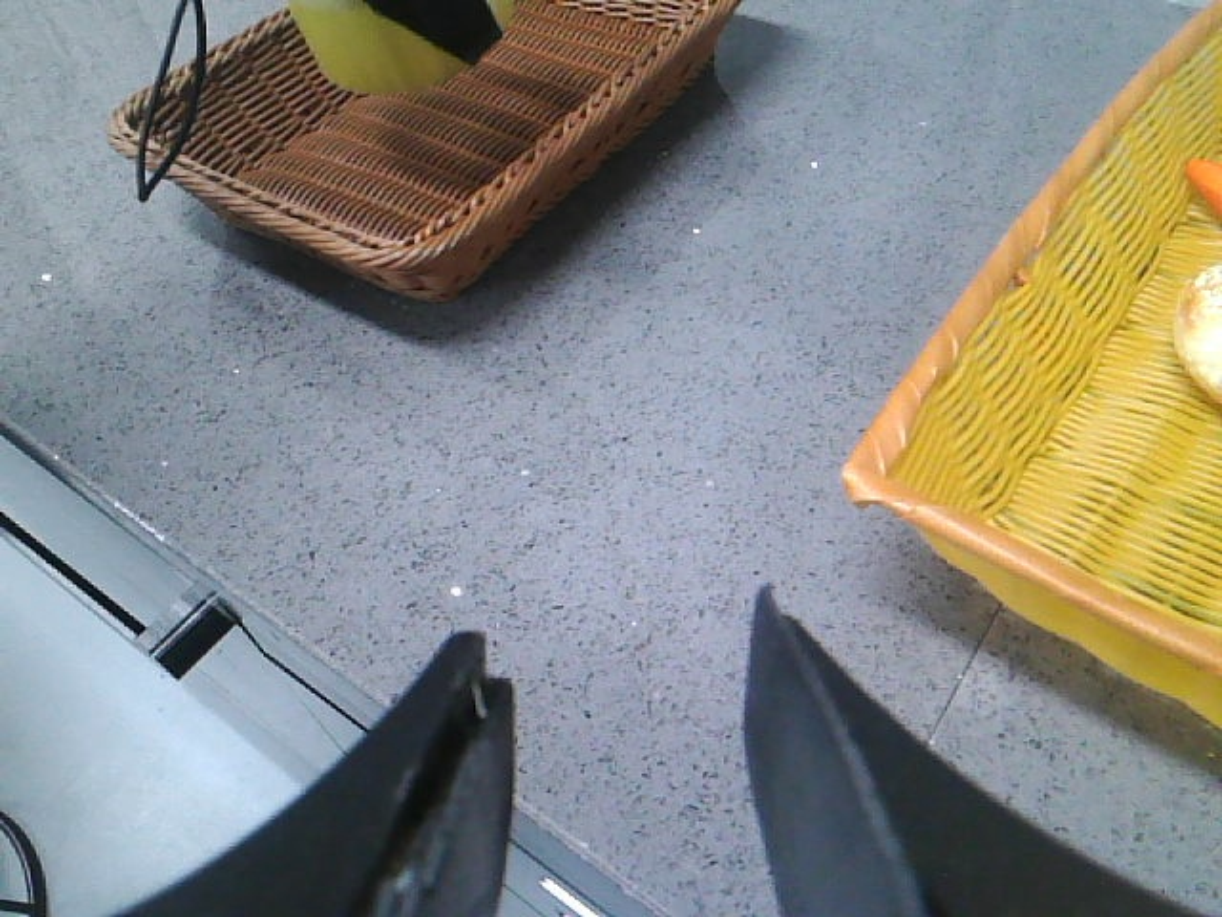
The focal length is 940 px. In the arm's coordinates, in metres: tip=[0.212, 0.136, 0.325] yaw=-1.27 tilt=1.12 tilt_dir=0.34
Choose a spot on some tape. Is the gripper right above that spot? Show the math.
Tape: at (373, 44)
Going straight down, the gripper lands: below the picture
Error right in the picture ≈ -0.121 m
Error up in the picture ≈ 0.393 m
Picture right, in the arm's axes = (cos(yaw), sin(yaw)) = (cos(-1.27), sin(-1.27)) = (0.296, -0.955)
Picture up, in the arm's axes = (-sin(yaw), cos(yaw)) = (0.955, 0.296)
Move = error right * picture right + error up * picture up = -0.121 * (0.296, -0.955) + 0.393 * (0.955, 0.296) = (0.339, 0.232) m
New position = tip + move = (0.212, 0.136) + (0.339, 0.232) = (0.551, 0.368) m
Distance to move = sqrt(0.339^2 + 0.232^2) = 0.411 m
Lined up (within 0.02 m)? 0.411 >= 0.02, so no
